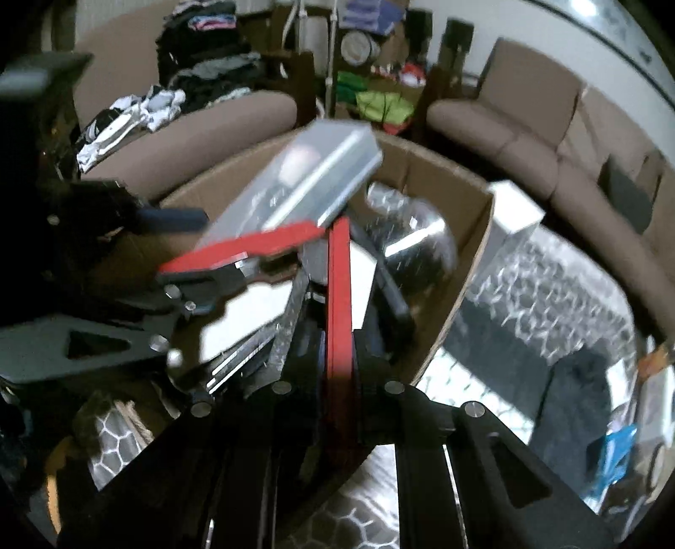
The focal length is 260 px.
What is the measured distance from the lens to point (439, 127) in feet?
2.930

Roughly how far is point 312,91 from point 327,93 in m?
0.397

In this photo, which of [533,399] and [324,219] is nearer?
[324,219]

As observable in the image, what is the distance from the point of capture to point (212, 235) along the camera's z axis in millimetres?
189

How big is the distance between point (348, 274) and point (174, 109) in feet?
2.586

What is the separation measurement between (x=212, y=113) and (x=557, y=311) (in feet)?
2.984

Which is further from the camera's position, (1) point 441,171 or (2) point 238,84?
(2) point 238,84

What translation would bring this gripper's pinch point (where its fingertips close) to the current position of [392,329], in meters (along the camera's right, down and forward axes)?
(0.040, 0.004, 0.053)

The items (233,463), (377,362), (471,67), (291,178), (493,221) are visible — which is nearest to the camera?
(233,463)

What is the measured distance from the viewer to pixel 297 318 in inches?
4.66

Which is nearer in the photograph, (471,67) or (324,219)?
(324,219)

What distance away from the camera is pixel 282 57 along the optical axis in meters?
0.600

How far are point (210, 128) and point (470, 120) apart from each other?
0.940 m

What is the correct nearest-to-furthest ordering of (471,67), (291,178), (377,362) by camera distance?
(377,362), (291,178), (471,67)

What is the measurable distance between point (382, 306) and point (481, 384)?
17.0cm

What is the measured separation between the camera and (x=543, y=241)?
0.376 metres

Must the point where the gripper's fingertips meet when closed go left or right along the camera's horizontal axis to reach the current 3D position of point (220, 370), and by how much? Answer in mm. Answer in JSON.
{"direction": "left", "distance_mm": 63}

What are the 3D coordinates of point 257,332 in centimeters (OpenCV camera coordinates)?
(-4.4, 3.4, 14.0)

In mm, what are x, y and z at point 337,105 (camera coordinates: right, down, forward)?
(13, -984, 1316)

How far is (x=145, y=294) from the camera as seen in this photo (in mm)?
88

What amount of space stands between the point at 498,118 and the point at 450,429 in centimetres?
136.8

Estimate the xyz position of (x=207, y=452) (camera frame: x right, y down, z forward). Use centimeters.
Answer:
(-3.5, 5.0, 5.3)

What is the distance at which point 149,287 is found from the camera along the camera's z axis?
0.093 metres

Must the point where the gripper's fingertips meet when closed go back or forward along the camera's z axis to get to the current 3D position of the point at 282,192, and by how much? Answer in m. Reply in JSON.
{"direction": "forward", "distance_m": 0.057}

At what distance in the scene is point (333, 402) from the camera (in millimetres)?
87

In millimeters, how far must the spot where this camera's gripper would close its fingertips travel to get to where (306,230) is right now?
66

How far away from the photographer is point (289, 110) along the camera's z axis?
2.260ft
